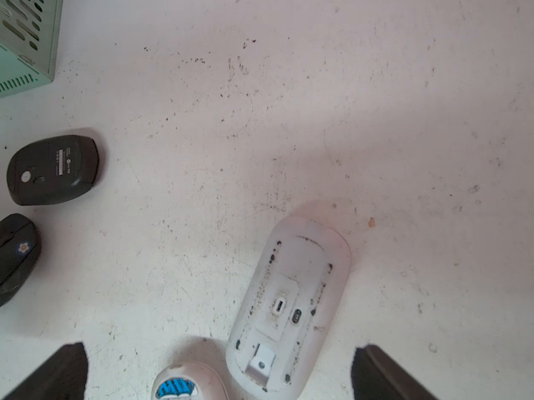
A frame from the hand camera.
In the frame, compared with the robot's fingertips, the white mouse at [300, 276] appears higher.
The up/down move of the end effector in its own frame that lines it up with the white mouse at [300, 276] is 1.4 in down.
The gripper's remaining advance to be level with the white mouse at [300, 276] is 3.1 in.
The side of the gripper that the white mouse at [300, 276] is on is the right.
